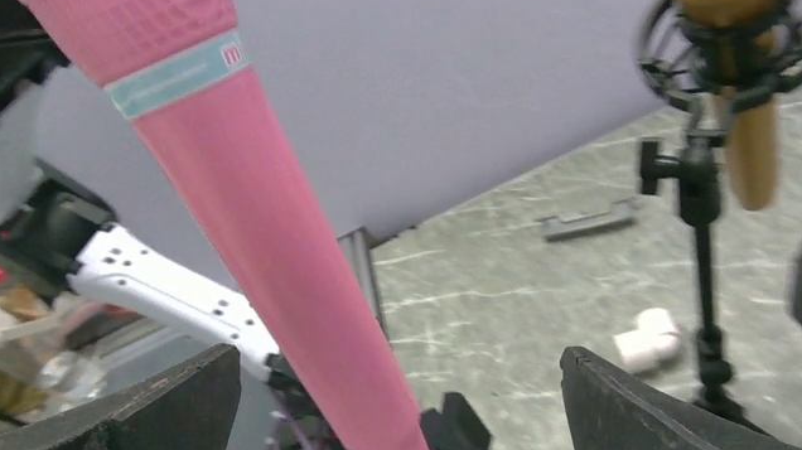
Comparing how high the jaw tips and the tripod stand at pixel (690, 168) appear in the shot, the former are lower.
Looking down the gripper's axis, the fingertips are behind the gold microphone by 20 centimeters.
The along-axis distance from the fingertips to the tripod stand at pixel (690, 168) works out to 12 centimeters.
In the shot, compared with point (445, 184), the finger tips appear lower.
